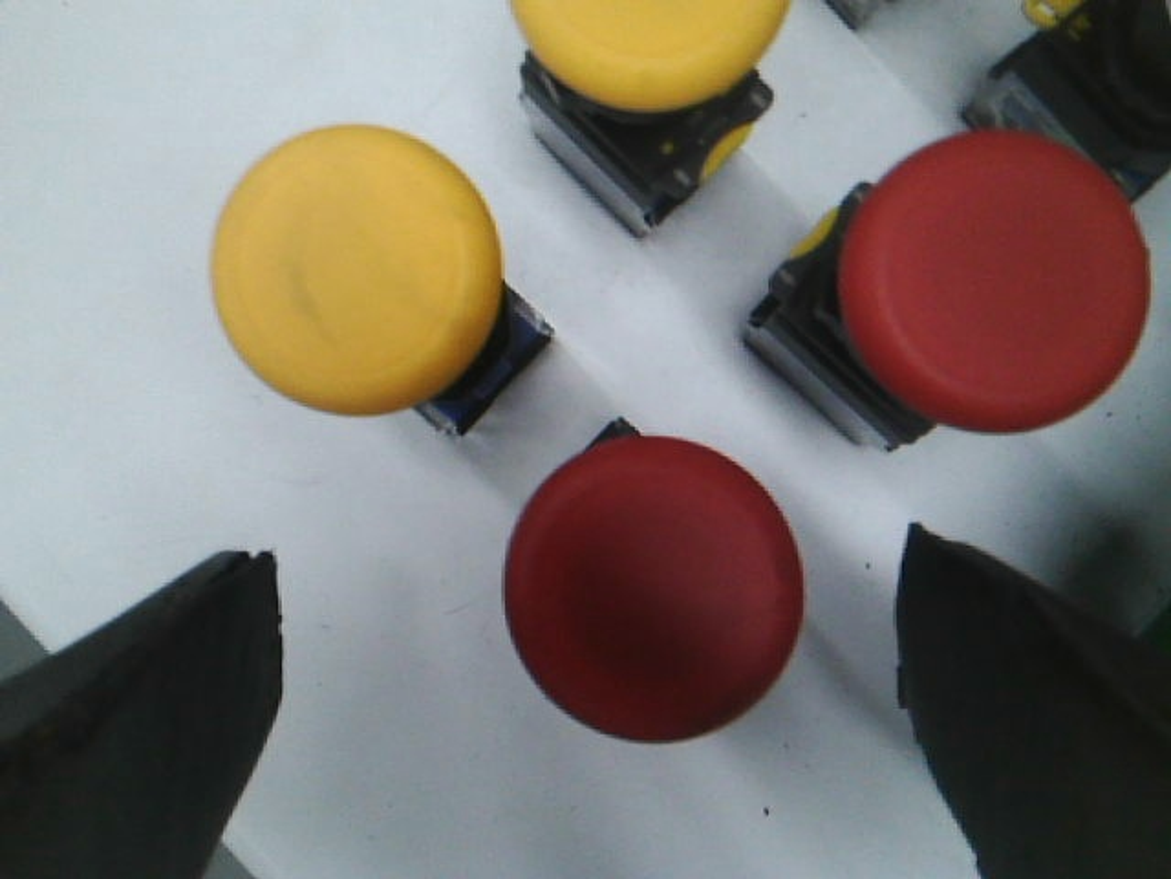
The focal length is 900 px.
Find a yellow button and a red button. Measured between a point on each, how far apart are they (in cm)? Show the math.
Yellow button: at (355, 260), depth ≈ 11.5 cm
Red button: at (655, 599), depth ≈ 11.3 cm
Offset in the image plane ≈ 5.7 cm
Depth offset = 11.5 − 11.3 = 0.2 cm
Total distance = √(offset in the image plane² + depth offset²) = √(5.7² + 0.2²) = 5.7 cm
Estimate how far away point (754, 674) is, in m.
0.11
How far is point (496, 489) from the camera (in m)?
0.19
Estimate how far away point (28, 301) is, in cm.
19.1
